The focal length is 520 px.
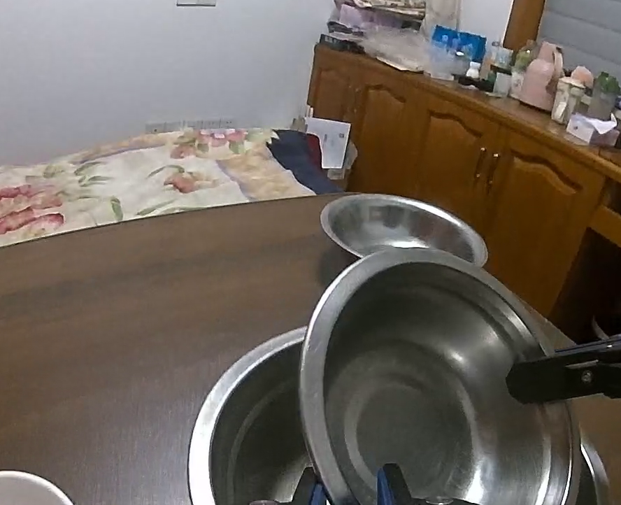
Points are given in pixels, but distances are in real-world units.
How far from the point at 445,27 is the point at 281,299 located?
197.4cm

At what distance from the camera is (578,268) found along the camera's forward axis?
1303mm

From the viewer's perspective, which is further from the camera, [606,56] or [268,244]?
[606,56]

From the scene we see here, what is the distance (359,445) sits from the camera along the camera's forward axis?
0.582 ft

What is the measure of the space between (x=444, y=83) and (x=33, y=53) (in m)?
1.555

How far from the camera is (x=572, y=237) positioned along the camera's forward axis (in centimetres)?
127.1

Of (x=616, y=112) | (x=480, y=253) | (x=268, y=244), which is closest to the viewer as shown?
(x=480, y=253)

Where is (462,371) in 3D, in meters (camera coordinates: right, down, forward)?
(0.064, 0.049, 0.208)

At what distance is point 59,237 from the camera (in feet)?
1.371

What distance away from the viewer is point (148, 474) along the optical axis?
0.735 feet

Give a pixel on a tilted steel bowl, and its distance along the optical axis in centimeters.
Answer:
(436,392), 20.3 centimeters

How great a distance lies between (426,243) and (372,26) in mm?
1915

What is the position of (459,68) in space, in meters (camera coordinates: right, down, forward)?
(0.536, -0.713, 1.826)

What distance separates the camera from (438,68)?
73.25 inches

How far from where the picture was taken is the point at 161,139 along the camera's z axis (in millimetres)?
1452

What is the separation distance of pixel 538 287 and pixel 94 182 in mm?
1226

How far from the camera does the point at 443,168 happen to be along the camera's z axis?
1695 mm

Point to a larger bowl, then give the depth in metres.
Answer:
(249,425), 0.208 metres

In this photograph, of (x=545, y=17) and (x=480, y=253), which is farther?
(x=545, y=17)
